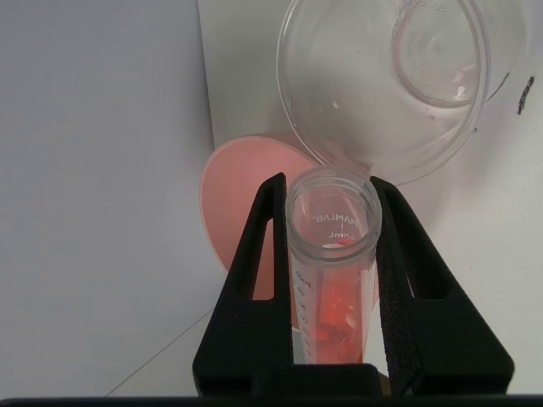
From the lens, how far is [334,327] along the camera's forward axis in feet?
0.42

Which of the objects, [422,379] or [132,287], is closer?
[422,379]

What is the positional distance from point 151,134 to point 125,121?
2.5 centimetres

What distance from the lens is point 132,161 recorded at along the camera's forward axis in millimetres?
303

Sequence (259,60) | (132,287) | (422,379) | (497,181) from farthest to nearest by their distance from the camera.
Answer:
(132,287) → (259,60) → (497,181) → (422,379)

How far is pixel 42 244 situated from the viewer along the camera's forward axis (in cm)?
26.9

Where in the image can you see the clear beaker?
(387, 85)

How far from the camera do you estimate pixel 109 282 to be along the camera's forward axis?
32.2cm

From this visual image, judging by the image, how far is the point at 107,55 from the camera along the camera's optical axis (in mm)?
261

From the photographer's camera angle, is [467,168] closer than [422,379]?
No

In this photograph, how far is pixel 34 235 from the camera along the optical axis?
263 millimetres

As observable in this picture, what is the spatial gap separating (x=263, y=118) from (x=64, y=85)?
0.472ft

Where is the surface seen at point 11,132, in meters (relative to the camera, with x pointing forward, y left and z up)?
(0.233, 0.158, 0.043)

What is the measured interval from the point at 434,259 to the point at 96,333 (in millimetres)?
324

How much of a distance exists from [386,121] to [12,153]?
239 mm

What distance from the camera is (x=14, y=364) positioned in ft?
0.92

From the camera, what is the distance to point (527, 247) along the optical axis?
0.22m

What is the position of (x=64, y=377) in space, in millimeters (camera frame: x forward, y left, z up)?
(317, 172, -145)
